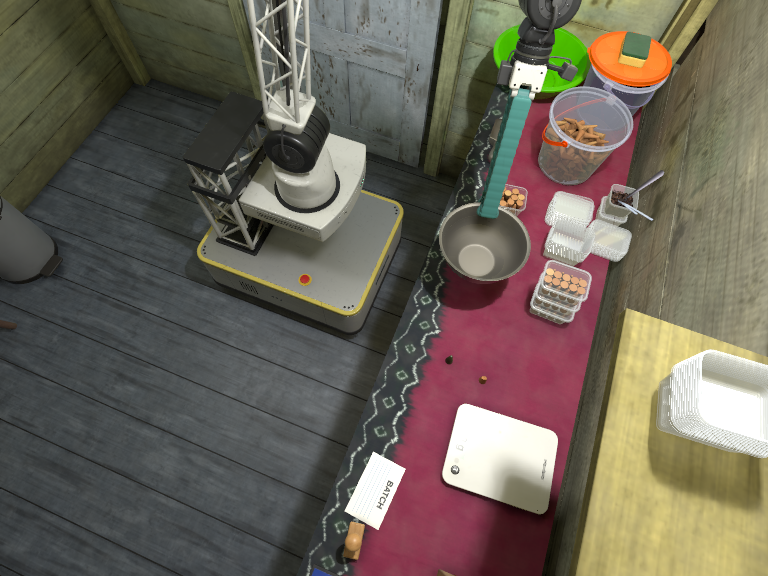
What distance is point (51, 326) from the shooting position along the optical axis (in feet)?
6.203

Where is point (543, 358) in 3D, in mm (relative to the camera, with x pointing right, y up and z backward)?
(370, -164, -1093)

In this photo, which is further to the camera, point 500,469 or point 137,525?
point 137,525

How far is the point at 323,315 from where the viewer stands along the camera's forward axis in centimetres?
174.0

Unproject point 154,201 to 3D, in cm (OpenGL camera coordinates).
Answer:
(-104.7, 39.5, -215.1)

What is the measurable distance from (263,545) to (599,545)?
1428 millimetres

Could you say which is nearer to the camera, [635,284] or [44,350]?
[635,284]

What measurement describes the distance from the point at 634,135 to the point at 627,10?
34.9cm

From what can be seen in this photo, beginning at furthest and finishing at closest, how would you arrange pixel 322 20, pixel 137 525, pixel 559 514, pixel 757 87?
pixel 322 20 > pixel 137 525 > pixel 559 514 > pixel 757 87

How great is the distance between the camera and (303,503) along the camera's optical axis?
5.392ft

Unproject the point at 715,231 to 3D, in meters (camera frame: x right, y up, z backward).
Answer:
(0.567, 0.097, -0.806)

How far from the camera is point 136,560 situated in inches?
61.42

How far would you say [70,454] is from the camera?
1.692m

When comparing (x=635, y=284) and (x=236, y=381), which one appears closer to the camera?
(x=635, y=284)

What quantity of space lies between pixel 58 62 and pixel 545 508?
2.470 metres

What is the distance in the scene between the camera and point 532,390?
3.482 ft

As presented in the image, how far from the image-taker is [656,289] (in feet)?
3.115

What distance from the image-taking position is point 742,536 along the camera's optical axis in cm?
46.2

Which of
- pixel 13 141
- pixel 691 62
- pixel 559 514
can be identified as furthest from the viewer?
pixel 13 141

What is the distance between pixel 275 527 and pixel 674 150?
1640 mm

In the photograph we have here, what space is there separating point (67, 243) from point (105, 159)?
464 mm

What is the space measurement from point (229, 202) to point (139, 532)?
115.5 cm

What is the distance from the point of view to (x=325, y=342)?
188.9 cm
